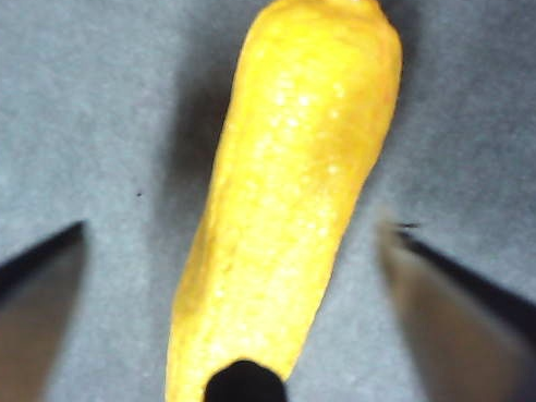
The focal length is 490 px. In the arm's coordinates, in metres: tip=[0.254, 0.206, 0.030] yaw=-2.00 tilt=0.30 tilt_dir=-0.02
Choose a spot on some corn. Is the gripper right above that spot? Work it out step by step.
Corn: at (285, 195)
Spot straight below the gripper: (237, 233)
Offset right in the picture ≈ 0.013 m
Offset up in the picture ≈ 0.014 m
Picture right, in the arm's axes = (cos(yaw), sin(yaw)) = (cos(-2.00), sin(-2.00)) = (-0.416, -0.909)
Picture up, in the arm's axes = (-sin(yaw), cos(yaw)) = (0.909, -0.416)
Move = offset right × picture right + offset up × picture up = 0.013 × (-0.416, -0.909) + 0.014 × (0.909, -0.416) = (0.007, -0.018) m
Goal = tip + move = (0.254, 0.206) + (0.007, -0.018) = (0.261, 0.188) m
Length of the move = √(0.007² + (-0.018)²) = 0.019 m
Lined up (within 0.02 m)? 0.019 < 0.02, so yes
